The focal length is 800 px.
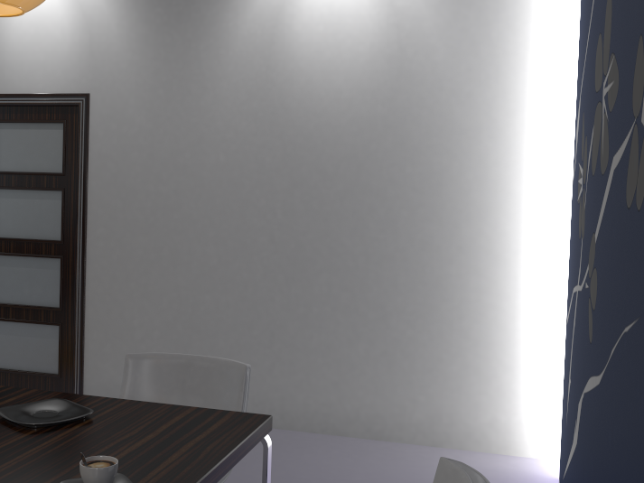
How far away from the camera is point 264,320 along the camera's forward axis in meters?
4.92

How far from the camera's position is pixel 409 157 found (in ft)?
15.4

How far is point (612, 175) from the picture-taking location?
8.46 feet

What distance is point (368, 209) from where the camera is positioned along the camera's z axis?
4751 mm

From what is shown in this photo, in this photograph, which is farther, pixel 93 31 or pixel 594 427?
pixel 93 31

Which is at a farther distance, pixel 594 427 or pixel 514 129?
pixel 514 129

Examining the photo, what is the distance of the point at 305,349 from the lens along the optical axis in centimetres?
488

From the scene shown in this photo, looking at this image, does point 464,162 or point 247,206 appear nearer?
point 464,162

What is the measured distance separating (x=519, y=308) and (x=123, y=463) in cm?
312

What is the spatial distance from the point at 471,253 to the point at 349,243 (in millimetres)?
709

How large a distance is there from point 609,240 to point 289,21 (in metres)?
2.79

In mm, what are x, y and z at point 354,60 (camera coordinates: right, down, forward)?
(191, -1072, 4724)

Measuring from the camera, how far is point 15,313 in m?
5.34

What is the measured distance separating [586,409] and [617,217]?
37.7 inches

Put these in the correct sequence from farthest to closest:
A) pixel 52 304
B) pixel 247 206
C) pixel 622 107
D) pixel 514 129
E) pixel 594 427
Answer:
pixel 52 304
pixel 247 206
pixel 514 129
pixel 594 427
pixel 622 107

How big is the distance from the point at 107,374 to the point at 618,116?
3755 millimetres

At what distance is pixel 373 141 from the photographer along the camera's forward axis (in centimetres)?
472

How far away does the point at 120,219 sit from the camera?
5.11m

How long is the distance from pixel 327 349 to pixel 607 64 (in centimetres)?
256

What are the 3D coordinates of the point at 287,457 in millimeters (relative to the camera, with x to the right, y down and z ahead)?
(-190, 1185, 4418)

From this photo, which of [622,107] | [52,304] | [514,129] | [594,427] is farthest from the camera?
[52,304]

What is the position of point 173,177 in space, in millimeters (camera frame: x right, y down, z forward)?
(-936, -405, 5014)

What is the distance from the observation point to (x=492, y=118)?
4.57 m
